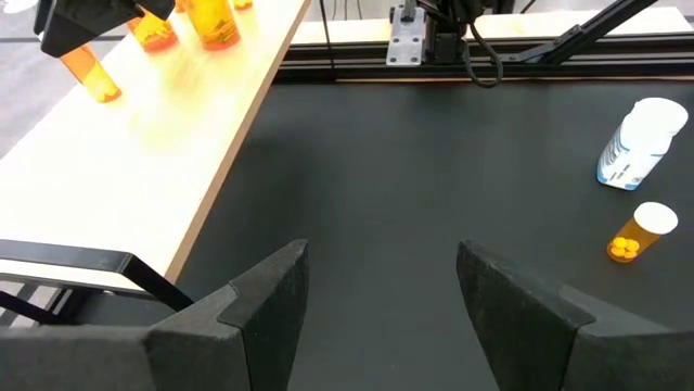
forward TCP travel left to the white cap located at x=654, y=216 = 16cm.
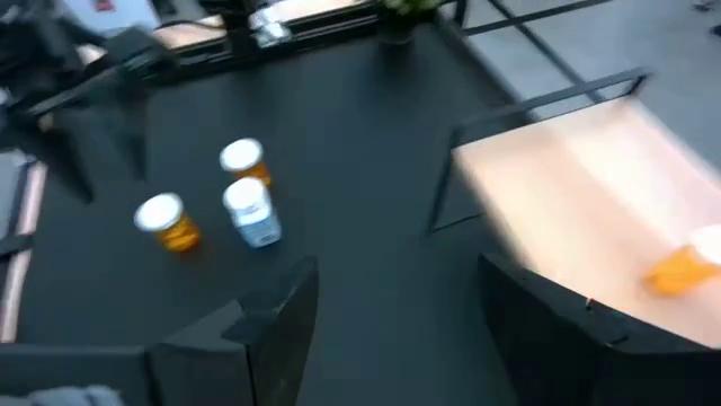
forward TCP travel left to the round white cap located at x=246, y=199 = 28cm.
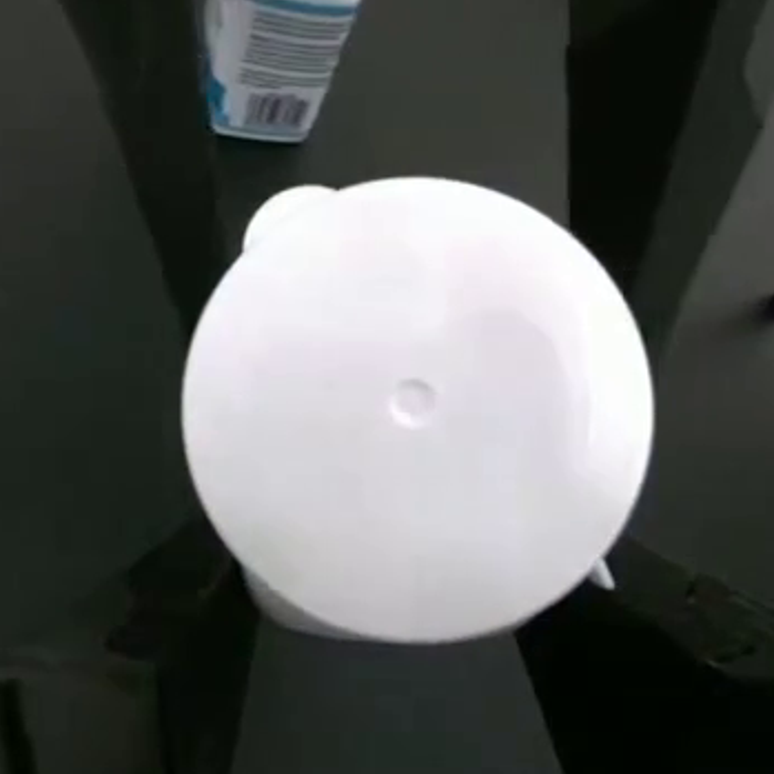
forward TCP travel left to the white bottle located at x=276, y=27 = 13cm.
